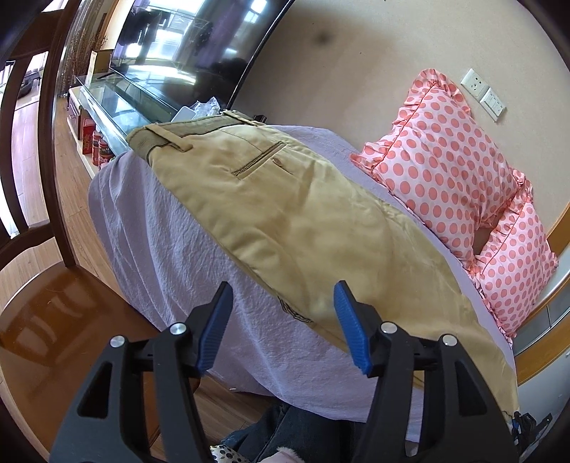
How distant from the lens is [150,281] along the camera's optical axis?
8.29 inches

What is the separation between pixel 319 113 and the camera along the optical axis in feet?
2.14

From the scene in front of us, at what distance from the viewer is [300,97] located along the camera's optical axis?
652mm

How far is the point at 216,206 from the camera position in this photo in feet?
0.42

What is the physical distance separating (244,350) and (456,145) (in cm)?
66.1

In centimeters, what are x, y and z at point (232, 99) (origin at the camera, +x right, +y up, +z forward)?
(-17.0, 42.8, 60.0)

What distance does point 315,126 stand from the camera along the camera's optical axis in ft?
2.22

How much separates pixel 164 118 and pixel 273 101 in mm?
496

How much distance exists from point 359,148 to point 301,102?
25.7cm

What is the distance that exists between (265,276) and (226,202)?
0.05 meters

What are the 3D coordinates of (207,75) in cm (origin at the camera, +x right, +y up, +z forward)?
(-27.3, 55.2, 58.9)

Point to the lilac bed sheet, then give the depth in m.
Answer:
(160, 249), 0.181 m

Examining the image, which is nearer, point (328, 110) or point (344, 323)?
point (344, 323)

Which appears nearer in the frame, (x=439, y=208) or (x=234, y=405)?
(x=439, y=208)

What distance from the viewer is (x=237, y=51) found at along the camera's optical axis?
0.51m

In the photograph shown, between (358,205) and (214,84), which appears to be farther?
(214,84)

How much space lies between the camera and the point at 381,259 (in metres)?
0.18

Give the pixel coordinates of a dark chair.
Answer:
(42, 150)

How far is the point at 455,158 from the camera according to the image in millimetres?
422
